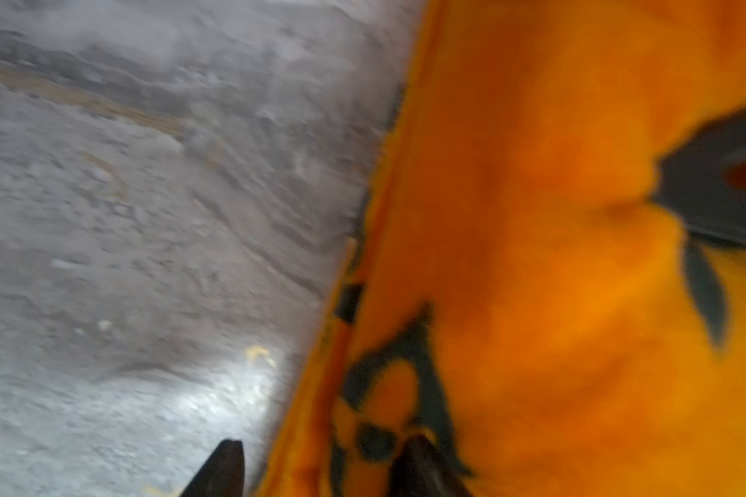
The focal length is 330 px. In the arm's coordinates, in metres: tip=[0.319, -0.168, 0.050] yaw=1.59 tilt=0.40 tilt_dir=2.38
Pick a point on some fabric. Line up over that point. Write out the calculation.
Fabric: pixel (635, 55)
Where the gripper would land: (326, 441)
Error right in the picture ≈ 0.063 m
Error up in the picture ≈ 0.094 m
Picture right, in the arm's axes = (cos(yaw), sin(yaw)) = (cos(1.59), sin(1.59)) = (-0.019, 1.000)
Picture up, in the arm's axes = (-sin(yaw), cos(yaw)) = (-1.000, -0.019)
Move = error right × picture right + error up × picture up = 0.063 × (-0.019, 1.000) + 0.094 × (-1.000, -0.019) = (-0.095, 0.061) m
Target = tip + move = (0.319, -0.168) + (-0.095, 0.061) = (0.224, -0.107) m
Length of the move = √((-0.095)² + 0.061²) = 0.113 m
Already lined up (within 0.02 m)? 0.113 ≥ 0.02, so no
